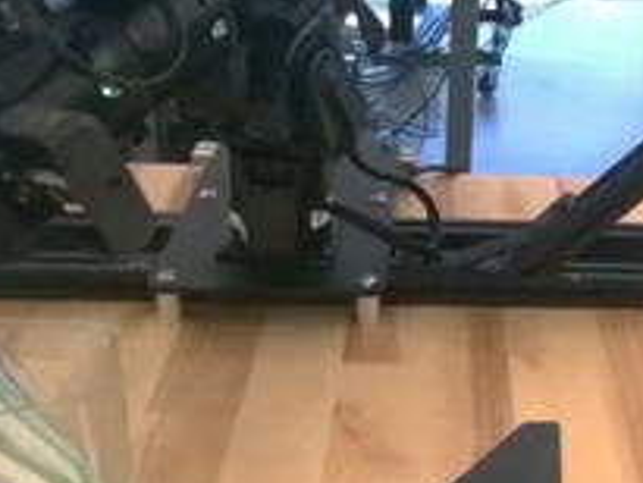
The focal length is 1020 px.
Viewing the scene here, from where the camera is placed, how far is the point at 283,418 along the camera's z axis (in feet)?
1.643

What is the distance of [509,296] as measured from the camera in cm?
58.0

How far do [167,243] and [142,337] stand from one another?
0.065 metres

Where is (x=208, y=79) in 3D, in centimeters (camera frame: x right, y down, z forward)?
(-4.7, -7.2, 48.2)

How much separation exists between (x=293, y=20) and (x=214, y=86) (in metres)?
0.049

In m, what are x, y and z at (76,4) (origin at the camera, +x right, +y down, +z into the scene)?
(-0.091, -0.092, 0.434)

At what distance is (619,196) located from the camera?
1.819 ft

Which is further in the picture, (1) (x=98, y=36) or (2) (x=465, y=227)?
(2) (x=465, y=227)

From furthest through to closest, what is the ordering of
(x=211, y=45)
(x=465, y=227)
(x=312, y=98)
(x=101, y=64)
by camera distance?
(x=465, y=227), (x=312, y=98), (x=211, y=45), (x=101, y=64)

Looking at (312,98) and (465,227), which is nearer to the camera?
(312,98)

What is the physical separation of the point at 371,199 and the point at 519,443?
51.9cm

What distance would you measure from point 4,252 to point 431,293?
0.811 feet

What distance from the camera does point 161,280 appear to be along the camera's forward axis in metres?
0.585

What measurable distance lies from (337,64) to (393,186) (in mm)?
115

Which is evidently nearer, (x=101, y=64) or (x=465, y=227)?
(x=101, y=64)

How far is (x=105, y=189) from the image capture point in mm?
370

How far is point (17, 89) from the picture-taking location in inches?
15.73

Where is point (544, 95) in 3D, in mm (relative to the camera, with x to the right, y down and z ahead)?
(678, -449, 3068)

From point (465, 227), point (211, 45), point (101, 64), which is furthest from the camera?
point (465, 227)

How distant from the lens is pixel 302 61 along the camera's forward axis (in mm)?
515

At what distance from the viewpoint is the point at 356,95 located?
1.812 ft

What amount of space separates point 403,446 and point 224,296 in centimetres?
15.5

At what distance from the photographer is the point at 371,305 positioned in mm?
568
